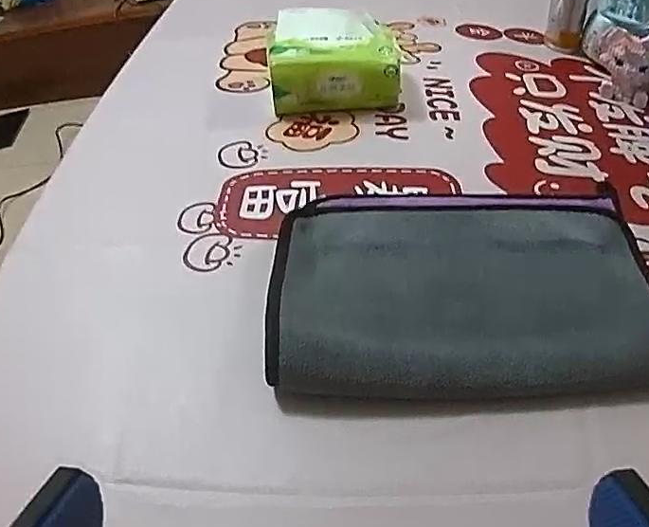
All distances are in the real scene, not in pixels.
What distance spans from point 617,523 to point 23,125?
8.097 feet

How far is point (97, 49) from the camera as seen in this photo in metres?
2.018

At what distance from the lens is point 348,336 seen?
375 mm

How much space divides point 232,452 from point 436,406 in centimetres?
13.3

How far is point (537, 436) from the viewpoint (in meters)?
0.344

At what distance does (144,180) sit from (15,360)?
0.715 feet

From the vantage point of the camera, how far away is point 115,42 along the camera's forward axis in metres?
1.994

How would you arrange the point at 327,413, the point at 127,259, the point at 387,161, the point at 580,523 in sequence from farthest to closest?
1. the point at 387,161
2. the point at 127,259
3. the point at 327,413
4. the point at 580,523

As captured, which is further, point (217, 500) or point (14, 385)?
point (14, 385)

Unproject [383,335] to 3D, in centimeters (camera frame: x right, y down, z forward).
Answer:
(3.8, 4.7, 37.9)

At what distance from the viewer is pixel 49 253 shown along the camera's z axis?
47.9 centimetres

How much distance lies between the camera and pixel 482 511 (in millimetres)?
312

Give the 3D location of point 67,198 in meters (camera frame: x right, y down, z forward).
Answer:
(-0.252, -0.067, 0.533)

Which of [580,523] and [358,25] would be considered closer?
[580,523]

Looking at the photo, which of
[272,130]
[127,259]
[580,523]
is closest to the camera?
[580,523]

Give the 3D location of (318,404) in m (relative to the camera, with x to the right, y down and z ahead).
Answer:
(-0.004, 0.090, 0.368)

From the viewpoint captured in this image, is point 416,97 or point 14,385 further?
point 416,97

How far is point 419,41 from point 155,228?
0.451 meters

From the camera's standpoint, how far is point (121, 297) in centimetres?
44.0

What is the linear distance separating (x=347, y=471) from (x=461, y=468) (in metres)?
0.070

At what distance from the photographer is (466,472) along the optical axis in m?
0.330

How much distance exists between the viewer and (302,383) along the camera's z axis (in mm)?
357

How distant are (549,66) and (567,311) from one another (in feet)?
1.414
